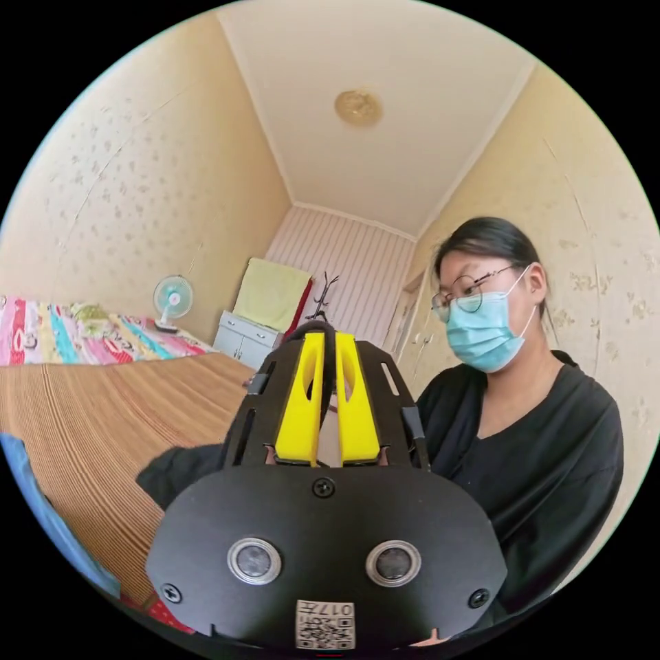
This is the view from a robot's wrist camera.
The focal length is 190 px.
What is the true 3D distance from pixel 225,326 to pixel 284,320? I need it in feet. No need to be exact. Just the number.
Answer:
3
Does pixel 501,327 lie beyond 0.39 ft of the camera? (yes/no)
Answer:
yes
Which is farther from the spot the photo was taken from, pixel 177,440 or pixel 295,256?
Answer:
pixel 295,256
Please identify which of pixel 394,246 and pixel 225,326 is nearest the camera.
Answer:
pixel 225,326
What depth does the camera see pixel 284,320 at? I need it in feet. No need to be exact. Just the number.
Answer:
9
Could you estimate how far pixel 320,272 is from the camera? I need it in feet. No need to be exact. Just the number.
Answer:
10
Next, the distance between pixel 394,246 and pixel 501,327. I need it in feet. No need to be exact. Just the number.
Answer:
11
